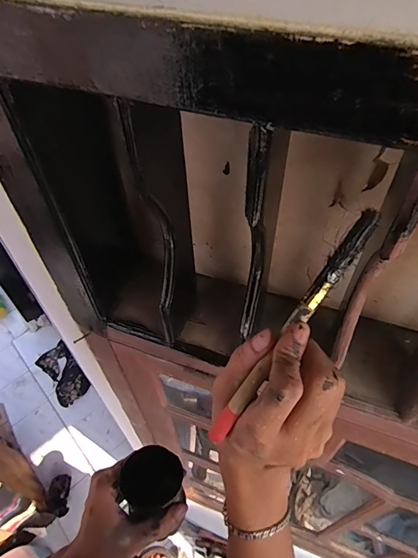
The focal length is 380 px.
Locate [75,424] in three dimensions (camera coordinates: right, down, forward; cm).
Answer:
(-86.6, 94.5, 246.8)

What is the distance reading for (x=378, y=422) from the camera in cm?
46.1

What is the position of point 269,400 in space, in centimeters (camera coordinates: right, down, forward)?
(3.4, 6.8, 21.5)

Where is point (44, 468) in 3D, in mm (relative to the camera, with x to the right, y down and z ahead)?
(-977, 1121, 2256)

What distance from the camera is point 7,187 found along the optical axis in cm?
38.4

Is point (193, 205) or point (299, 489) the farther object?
point (299, 489)

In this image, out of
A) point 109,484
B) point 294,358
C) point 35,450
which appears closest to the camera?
point 294,358

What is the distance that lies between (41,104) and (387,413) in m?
0.51

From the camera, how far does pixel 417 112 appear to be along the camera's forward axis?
0.645 feet

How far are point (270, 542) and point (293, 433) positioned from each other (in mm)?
149

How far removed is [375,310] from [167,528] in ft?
1.17

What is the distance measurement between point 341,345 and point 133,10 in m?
0.34

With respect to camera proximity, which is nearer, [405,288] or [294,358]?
[294,358]

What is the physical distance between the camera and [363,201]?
0.40m

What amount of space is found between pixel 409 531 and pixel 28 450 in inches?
88.43

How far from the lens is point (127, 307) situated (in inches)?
21.64

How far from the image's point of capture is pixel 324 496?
192.3 cm

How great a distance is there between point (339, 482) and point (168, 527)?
73.66 inches

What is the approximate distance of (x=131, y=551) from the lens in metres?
0.35

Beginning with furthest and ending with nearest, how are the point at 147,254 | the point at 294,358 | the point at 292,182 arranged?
the point at 147,254 > the point at 292,182 > the point at 294,358

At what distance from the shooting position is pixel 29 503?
5.877 ft

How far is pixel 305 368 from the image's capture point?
0.746 ft

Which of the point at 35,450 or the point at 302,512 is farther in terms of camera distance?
the point at 35,450
